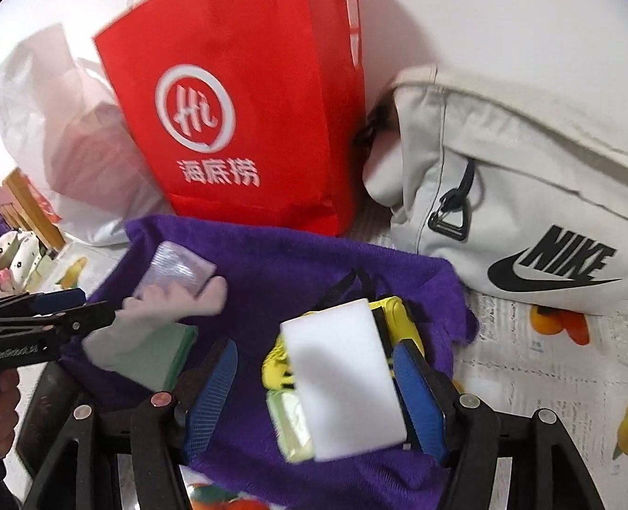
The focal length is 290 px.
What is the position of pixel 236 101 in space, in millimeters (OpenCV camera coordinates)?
(-58, -116, 189)

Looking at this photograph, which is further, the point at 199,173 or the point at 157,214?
the point at 157,214

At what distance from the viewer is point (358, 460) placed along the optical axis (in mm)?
153

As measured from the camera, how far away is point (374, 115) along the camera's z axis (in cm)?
25.3

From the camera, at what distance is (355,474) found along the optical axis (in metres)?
0.15

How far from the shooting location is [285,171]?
0.23m

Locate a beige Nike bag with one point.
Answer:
(534,213)

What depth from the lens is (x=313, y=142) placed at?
203mm

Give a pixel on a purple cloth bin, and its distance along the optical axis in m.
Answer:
[291,255], 0.271 m

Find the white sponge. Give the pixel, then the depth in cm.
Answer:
(342, 376), 13.5 cm

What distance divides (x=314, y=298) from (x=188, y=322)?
121 millimetres

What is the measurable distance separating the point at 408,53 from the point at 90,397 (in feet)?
1.40

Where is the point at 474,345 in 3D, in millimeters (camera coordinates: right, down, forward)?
(136, 75, 207)

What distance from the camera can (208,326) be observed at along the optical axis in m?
0.24

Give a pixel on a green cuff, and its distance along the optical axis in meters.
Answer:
(156, 353), 0.211 meters

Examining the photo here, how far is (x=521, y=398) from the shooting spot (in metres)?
0.17

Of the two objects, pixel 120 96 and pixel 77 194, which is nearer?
pixel 120 96

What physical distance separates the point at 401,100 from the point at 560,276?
7.52 inches

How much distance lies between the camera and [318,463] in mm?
158

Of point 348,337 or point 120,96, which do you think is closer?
point 348,337

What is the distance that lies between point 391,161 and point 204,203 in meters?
0.20
